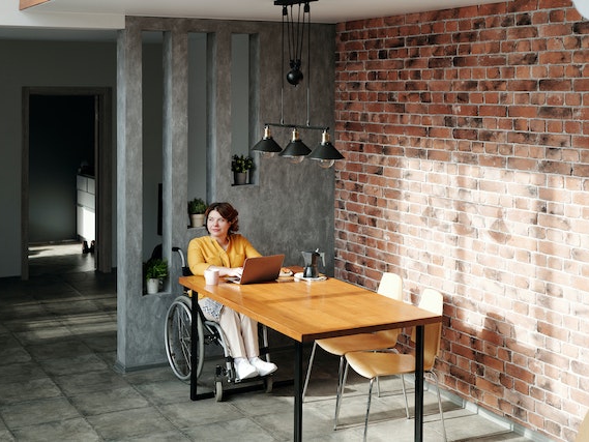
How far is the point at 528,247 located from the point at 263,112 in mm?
2382

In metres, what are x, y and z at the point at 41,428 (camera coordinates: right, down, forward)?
(-1.47, 1.21, 5.27)

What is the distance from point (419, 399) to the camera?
4889 millimetres

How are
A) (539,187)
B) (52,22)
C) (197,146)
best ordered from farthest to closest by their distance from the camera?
1. (197,146)
2. (52,22)
3. (539,187)

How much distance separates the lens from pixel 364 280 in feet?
22.0

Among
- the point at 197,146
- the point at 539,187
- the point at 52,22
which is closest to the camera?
the point at 539,187

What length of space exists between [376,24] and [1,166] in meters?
5.06

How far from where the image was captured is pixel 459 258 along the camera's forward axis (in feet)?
18.6

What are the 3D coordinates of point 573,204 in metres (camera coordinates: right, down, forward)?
(1.46, -0.09, 4.74)

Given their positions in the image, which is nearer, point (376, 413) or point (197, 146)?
point (376, 413)

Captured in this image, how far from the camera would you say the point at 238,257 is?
6.13 m

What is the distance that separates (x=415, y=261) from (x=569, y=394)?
154 centimetres

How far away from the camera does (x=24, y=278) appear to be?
31.9 feet

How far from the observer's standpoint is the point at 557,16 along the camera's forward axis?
4.77m

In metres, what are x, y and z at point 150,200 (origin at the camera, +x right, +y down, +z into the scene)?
(-1.63, -0.24, 10.28)

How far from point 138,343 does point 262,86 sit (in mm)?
2054

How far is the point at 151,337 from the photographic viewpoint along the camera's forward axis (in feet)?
21.3

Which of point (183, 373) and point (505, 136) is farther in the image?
point (183, 373)

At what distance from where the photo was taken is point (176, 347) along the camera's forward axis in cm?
652

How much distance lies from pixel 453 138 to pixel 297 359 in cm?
187

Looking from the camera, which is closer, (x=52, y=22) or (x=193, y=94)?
(x=52, y=22)

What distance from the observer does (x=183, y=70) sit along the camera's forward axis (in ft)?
20.8

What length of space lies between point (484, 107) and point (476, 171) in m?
0.39
